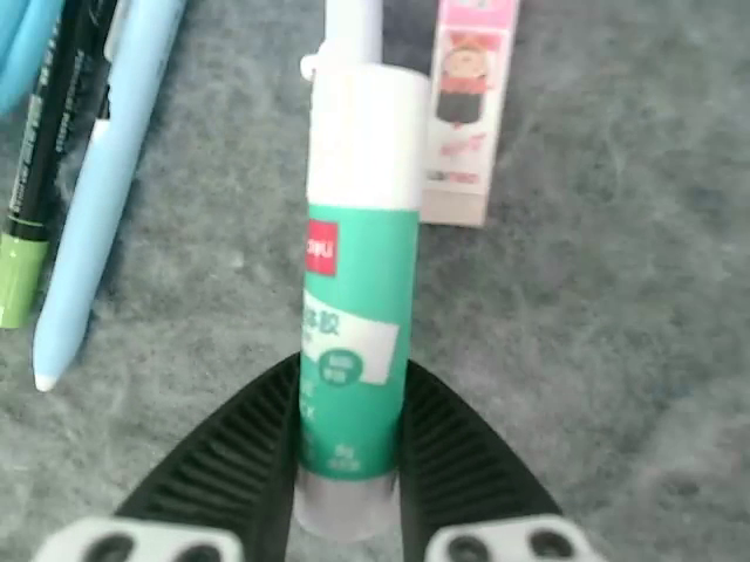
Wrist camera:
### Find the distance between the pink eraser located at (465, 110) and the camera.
It's about 4.6 in away.

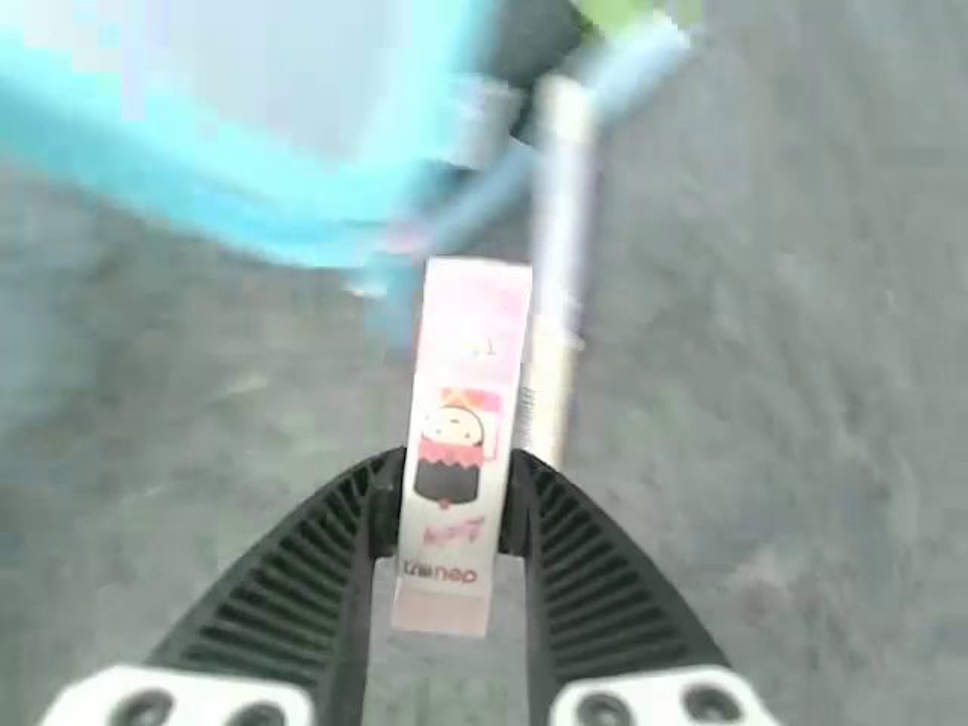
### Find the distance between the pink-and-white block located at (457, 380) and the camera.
It's about 4.6 in away.

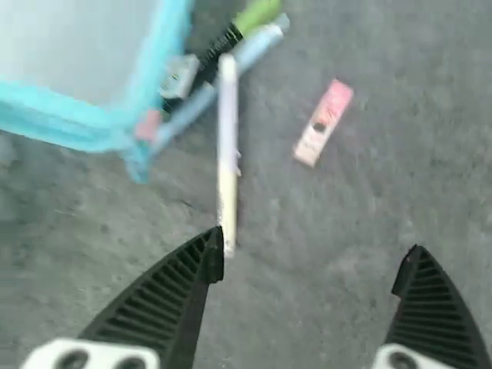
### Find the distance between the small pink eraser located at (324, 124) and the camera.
It's about 9.6 in away.

